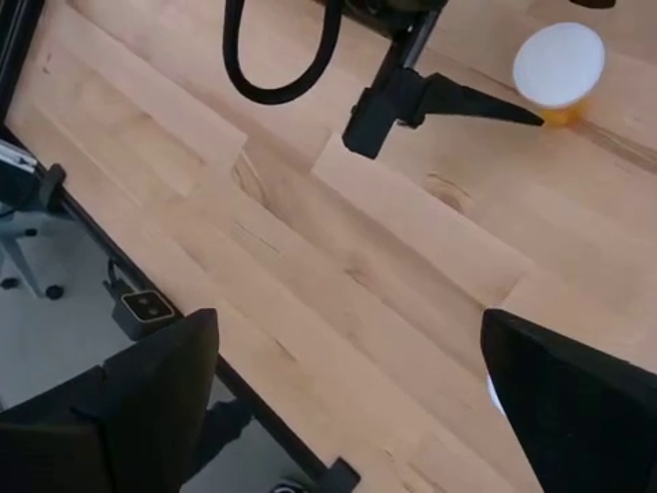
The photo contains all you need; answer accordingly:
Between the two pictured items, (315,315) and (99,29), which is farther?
(99,29)

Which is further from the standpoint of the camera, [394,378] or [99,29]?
[99,29]

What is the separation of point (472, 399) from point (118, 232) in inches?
16.37

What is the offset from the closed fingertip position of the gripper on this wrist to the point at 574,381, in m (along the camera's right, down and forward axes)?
(0.035, 0.004, -0.034)

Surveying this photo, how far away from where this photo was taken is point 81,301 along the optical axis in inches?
70.72

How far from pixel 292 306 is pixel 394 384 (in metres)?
0.111

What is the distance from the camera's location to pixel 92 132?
53.2cm

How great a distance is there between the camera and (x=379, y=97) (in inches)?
8.93

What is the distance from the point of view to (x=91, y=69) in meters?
0.536

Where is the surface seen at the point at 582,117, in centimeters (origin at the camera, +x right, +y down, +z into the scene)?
(16.8, -8.5, 29.8)

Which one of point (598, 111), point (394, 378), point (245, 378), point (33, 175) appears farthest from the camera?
point (33, 175)

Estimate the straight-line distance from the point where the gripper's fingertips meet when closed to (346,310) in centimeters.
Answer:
26.9

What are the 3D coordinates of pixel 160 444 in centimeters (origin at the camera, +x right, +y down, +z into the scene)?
(-2.9, 3.4, 7.5)

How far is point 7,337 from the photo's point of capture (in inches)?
80.72

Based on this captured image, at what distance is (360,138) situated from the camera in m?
0.234

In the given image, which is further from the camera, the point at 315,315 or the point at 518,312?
the point at 315,315

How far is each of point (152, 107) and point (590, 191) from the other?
1.406ft

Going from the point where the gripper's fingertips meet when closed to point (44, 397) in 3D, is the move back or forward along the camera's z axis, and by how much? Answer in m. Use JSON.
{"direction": "back", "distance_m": 0.047}

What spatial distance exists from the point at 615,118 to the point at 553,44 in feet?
0.260

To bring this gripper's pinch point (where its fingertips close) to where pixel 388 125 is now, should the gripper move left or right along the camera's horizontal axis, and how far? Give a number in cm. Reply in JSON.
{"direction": "right", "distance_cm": 2.4}

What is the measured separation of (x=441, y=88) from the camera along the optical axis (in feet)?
0.763

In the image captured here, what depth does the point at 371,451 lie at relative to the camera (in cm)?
36.5

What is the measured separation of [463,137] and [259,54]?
212 millimetres

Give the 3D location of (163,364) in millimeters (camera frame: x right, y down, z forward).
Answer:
(-28, 20, 75)

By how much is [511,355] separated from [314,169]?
0.315 metres

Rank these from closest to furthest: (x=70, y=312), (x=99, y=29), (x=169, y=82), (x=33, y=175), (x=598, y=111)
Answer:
(x=598, y=111)
(x=169, y=82)
(x=99, y=29)
(x=33, y=175)
(x=70, y=312)

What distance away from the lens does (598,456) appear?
71 mm
